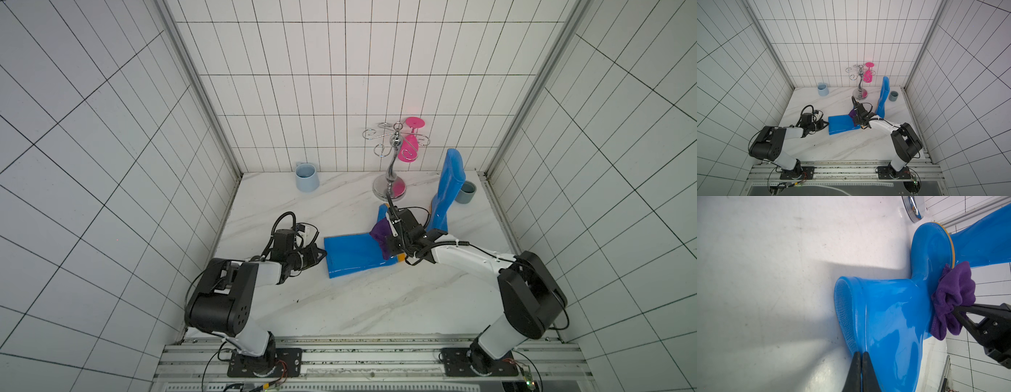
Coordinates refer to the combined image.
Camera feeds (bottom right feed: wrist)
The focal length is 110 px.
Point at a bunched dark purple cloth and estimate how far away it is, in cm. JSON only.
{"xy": [951, 297], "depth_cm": 20.2}
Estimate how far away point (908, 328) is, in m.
0.183
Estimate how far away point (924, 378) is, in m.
0.295
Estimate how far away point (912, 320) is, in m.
0.193
